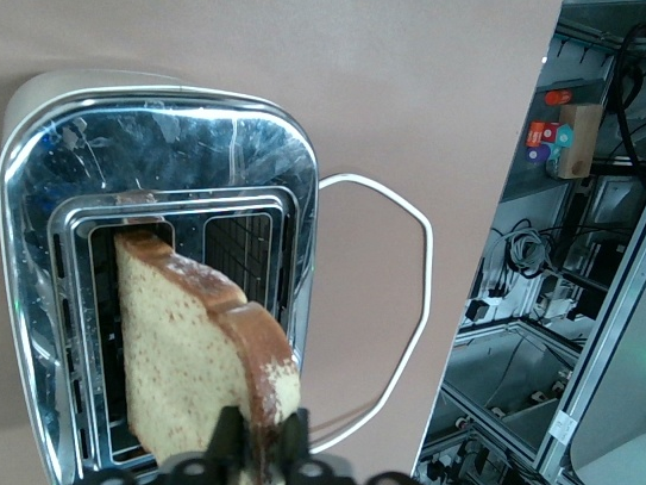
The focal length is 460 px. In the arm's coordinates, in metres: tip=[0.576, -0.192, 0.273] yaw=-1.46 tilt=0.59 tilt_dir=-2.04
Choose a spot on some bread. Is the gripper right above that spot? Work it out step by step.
Bread: pixel (193, 374)
Where the gripper would land: (118, 221)
Error right in the picture ≈ -0.015 m (measured in the arm's xy plane; from this camera angle, the point appears right of the landing spot)
Error up in the picture ≈ 0.011 m (measured in the arm's xy plane; from this camera angle, the point appears below the landing spot)
Picture right, in the arm's axes = (cos(yaw), sin(yaw)) = (cos(-1.46), sin(-1.46)) = (0.111, -0.994)
Picture up, in the arm's axes = (-sin(yaw), cos(yaw)) = (0.994, 0.111)
Move = error right × picture right + error up × picture up = -0.015 × (0.111, -0.994) + 0.011 × (0.994, 0.111) = (0.009, 0.016) m
New position = tip + move = (0.576, -0.192) + (0.009, 0.016) = (0.585, -0.176) m
Distance to move = √(0.009² + 0.016²) = 0.018 m
Lined up (within 0.02 m)? 0.018 < 0.02, so yes
